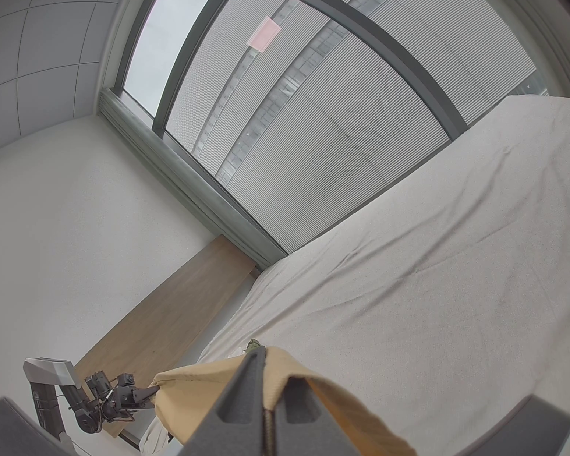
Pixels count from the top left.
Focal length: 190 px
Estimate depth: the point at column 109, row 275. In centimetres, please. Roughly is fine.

approximately 84 centimeters

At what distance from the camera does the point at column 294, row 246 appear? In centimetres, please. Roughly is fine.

approximately 146 centimeters

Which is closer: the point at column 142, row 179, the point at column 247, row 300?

the point at column 247, row 300

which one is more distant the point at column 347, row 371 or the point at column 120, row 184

the point at column 120, row 184

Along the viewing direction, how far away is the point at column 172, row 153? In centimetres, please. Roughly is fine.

approximately 132 centimeters

